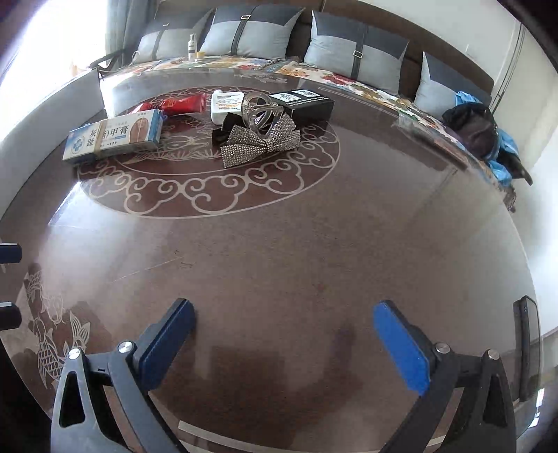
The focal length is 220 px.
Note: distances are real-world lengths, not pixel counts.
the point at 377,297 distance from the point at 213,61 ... 121.8 centimeters
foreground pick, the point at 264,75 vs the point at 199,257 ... The point at 199,257
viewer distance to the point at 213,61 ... 77.5 centimeters
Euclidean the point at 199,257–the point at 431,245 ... 20.4 centimeters
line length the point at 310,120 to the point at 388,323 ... 25.7 centimeters
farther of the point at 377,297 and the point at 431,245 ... The point at 431,245
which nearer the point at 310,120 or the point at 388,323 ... The point at 388,323
